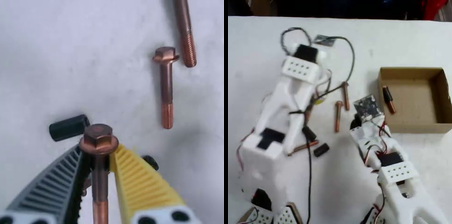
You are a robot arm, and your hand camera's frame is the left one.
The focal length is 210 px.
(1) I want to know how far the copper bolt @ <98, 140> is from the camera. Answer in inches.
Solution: The camera is 4.5 in from the copper bolt @ <98, 140>.
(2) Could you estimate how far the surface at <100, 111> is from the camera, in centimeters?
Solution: 20.0 cm, roughly.
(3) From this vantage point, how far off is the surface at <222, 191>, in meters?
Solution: The depth is 0.237 m.
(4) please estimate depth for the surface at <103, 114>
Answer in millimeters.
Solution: It's about 201 mm away.
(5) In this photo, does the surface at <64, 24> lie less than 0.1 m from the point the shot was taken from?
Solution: No.
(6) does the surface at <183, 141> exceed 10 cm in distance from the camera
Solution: Yes.
